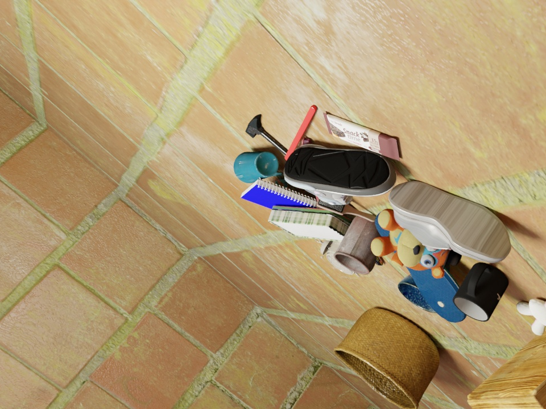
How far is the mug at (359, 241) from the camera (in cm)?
119.2
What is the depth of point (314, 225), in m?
1.239
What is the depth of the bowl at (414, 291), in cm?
123.0
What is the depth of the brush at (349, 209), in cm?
115.0
